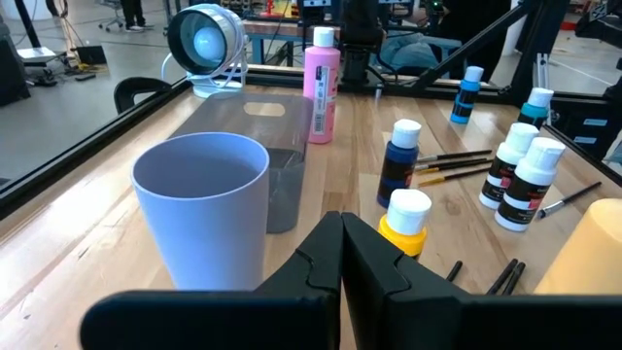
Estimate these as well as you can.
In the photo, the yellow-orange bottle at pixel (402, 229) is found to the right of the gripper.
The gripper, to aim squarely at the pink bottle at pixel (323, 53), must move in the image up.
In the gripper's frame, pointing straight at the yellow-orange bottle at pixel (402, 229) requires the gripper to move down.
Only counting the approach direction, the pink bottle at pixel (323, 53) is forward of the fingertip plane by 36.6 centimetres.
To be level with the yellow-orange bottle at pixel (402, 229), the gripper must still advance 9.1 centimetres.
